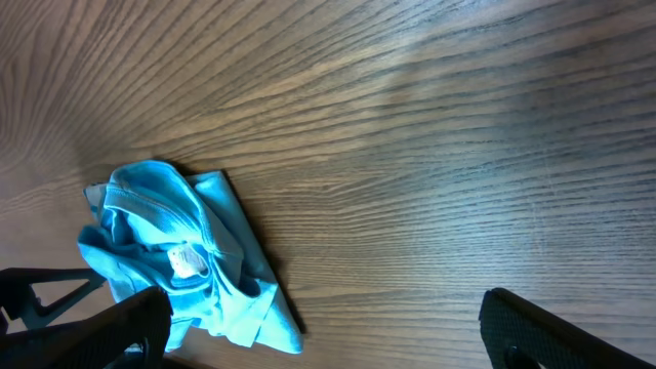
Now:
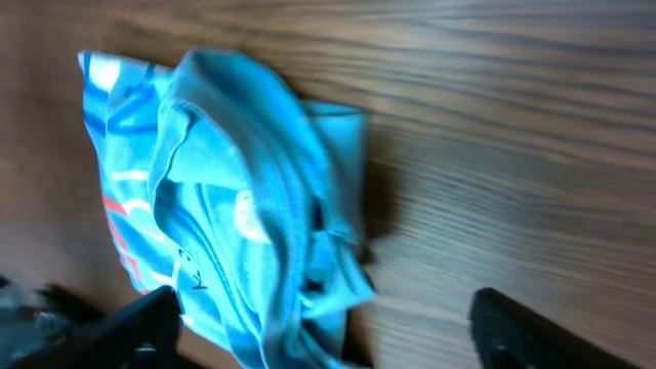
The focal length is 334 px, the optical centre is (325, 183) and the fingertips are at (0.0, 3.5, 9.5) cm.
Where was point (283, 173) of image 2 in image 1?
[183, 225]
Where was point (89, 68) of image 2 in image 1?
[86, 197]
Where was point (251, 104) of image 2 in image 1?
[159, 189]
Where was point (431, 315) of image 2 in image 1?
[338, 293]
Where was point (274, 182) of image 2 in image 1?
[179, 232]
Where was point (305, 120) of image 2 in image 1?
[189, 188]
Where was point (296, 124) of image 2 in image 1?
[186, 192]
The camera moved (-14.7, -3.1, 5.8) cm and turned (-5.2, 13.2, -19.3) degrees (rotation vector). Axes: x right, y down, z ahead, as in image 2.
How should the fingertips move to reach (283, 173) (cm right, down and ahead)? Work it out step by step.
Same point in image 1: (183, 225)
Lens distortion: small
Corrected for the turn = (183, 225) rotated by (5.2, -13.2, 19.3) degrees = (80, 128)
Parallax in x = 80 - 283 = -203 px
Pixels from centre = 80 - 325 = -245 px
Depth = (focal length * move right - pixels from centre * move ahead) / parallax = (334 * (-14.7) - (-245) * 5.8) / (-203) = (-4909.8 - (-1421)) / (-203) = -3488.8 / (-203) = 17.2 cm
Right of the camera = (x - centre x) * depth / focal length = (283 - 325) * 17.2 / 334 = -2.2 cm
Down from the camera = (y - centre y) * depth / focal length = (173 - 183) * 17.2 / 334 = -0.5 cm
Offset = (right, down, depth) - fingertips = (-2.2, -0.5, 17.2) - (0.0, 3.5, 9.5) = (-2.2, -4.0, 7.7) cm
Between the fingers? no
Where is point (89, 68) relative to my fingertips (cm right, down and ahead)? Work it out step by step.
Same point in image 1: (86, 197)
Lens distortion: small
Corrected for the turn = (86, 197) rotated by (5.2, -13.2, 19.3) degrees = (-42, 52)
Parallax in x = -42 - 89 = -131 px
Pixels from centre = -42 - 325 = -367 px
Depth = (focal length * move right - pixels from centre * move ahead) / parallax = (334 * (-14.7) - (-367) * 5.8) / (-131) = (-4909.8 - (-2128.6)) / (-131) = -2781.2 / (-131) = 21.2 cm
Right of the camera ≈ -15.2 cm
Down from the camera ≈ -7.4 cm
Offset = (right, down, depth) - fingertips = (-15.2, -7.4, 21.2) - (0.0, 3.5, 9.5) = (-15.2, -10.9, 11.7) cm
Between the fingers? no
